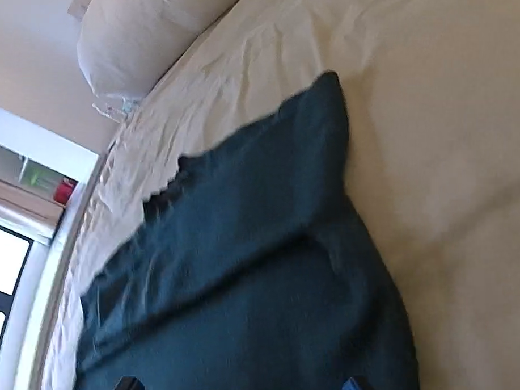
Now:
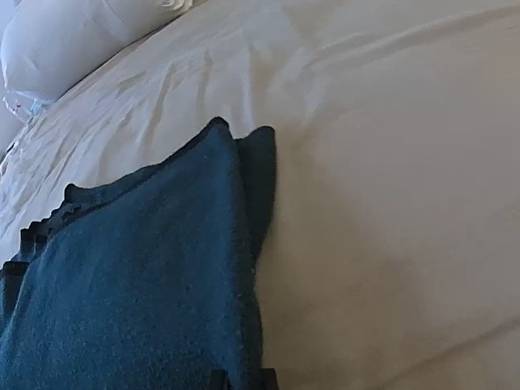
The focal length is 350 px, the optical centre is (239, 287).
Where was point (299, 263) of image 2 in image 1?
[373, 169]
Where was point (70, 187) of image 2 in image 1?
[182, 158]
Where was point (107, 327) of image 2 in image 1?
[229, 248]
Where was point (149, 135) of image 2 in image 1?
[242, 103]
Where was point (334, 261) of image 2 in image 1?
[399, 161]
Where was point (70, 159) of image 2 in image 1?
[174, 139]
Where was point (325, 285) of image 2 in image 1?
[394, 180]
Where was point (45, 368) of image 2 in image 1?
[177, 297]
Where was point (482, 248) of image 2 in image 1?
[513, 129]
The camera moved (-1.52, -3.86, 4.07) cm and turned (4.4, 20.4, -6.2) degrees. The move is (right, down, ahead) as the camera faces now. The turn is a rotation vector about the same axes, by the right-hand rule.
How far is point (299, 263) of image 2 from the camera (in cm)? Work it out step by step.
Match in image 1: (373, 169)
Lens distortion: too large to triangulate
Depth: about 17.3 cm
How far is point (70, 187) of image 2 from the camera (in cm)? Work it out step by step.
Match in image 1: (182, 158)
Lens distortion: too large to triangulate
Depth: about 34.1 cm
